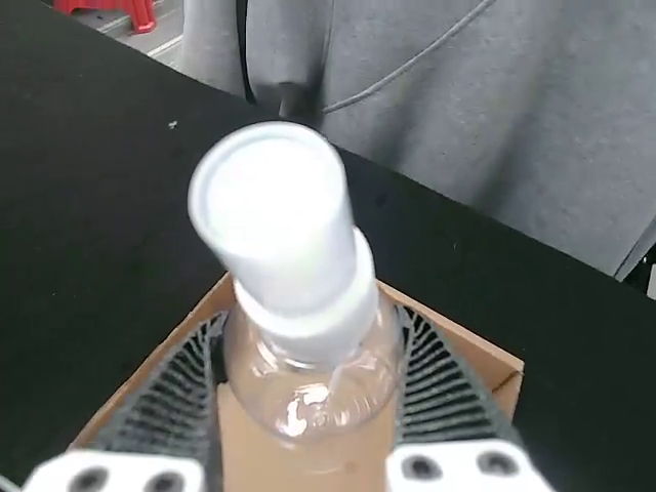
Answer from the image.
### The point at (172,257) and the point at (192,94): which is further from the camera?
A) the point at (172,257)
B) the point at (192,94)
B) the point at (192,94)

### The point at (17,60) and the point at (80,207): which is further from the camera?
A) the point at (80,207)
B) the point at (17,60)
B) the point at (17,60)

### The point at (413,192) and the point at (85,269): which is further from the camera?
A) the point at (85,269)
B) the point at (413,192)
B) the point at (413,192)

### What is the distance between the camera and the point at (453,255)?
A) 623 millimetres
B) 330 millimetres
B) 330 millimetres

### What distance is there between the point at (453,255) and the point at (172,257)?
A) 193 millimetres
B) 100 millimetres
A) 193 millimetres

